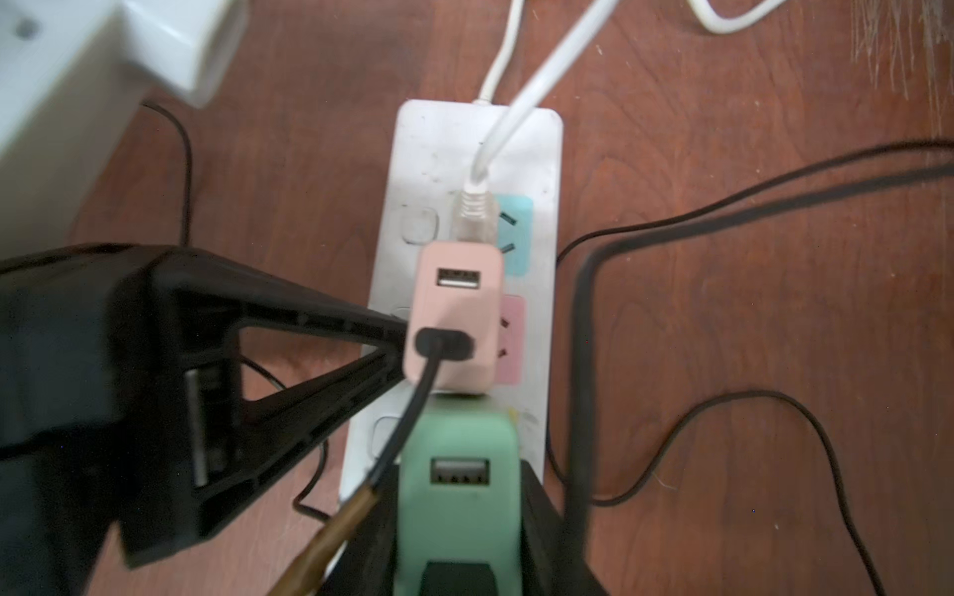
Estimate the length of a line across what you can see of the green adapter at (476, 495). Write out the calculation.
Physical size ≈ 2.6 cm
Edges: (398, 495), (520, 495)
Apparent size = 520 - 398 = 122 px
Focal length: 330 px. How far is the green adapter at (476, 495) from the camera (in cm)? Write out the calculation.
Distance = focal length * physical size / apparent size = 330 * 2.6 / 122 = 7.0 cm
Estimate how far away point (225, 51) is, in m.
0.09
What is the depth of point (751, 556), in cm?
14.0
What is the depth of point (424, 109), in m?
0.16
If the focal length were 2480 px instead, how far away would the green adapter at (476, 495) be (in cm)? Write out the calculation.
Distance = focal length * physical size / apparent size = 2480 * 2.6 / 122 = 52.9 cm
